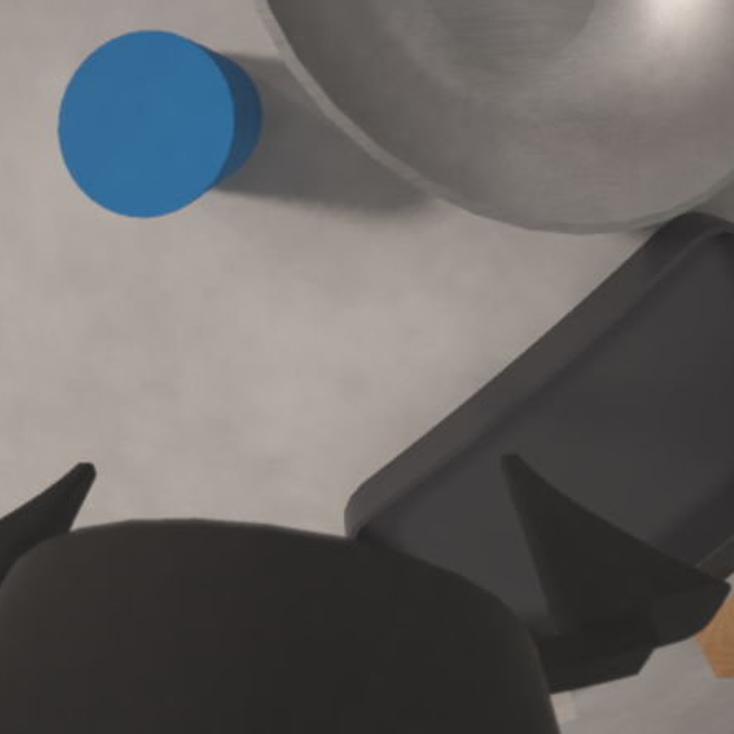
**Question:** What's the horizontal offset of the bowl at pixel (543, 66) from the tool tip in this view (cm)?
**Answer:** Approximately 8.4 centimeters right.

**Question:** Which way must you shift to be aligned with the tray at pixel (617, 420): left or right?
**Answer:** Right, no doubt.

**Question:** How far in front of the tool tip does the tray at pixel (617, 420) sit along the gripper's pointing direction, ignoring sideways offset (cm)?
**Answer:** 9.9 centimeters along the approach axis.

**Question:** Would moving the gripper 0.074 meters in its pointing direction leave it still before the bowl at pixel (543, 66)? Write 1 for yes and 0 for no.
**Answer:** 1

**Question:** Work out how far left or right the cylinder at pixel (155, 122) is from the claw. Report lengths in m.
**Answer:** Roughly 0.035 meters left for the cylinder at pixel (155, 122).

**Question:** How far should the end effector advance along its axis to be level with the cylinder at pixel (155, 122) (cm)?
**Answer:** I'd say 4.2 centimeters.

